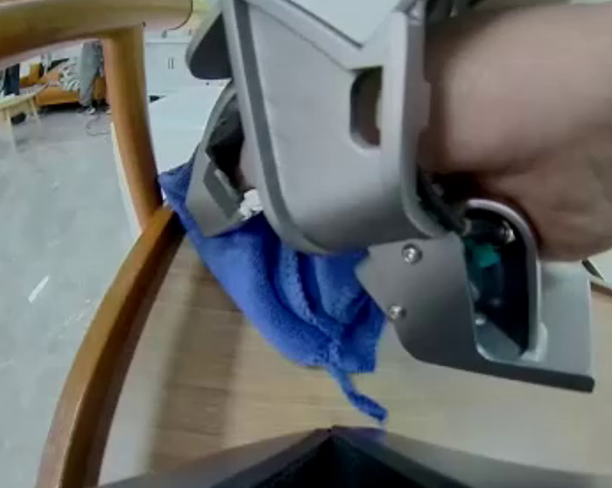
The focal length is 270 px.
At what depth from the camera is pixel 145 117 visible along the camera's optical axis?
13.6 centimetres

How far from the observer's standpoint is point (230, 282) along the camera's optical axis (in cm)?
13.5

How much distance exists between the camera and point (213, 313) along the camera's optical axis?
0.131 metres

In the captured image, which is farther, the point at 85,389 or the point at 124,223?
the point at 124,223

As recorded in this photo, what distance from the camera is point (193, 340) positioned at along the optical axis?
0.119 m

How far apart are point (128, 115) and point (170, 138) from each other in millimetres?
655

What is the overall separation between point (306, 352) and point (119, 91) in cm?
16.0

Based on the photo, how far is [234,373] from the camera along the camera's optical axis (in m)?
0.111

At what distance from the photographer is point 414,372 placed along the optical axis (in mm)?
123

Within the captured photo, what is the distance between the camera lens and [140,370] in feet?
0.336

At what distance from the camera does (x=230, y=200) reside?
0.112m

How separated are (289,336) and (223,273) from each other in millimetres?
48

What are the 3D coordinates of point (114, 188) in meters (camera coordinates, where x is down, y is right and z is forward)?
(-0.368, -1.136, 1.461)

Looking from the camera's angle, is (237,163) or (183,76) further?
(183,76)

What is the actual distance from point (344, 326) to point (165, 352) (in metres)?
0.085

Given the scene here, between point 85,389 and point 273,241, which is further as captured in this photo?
point 273,241

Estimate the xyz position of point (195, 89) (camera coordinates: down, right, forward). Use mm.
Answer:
(-694, -487, 1117)
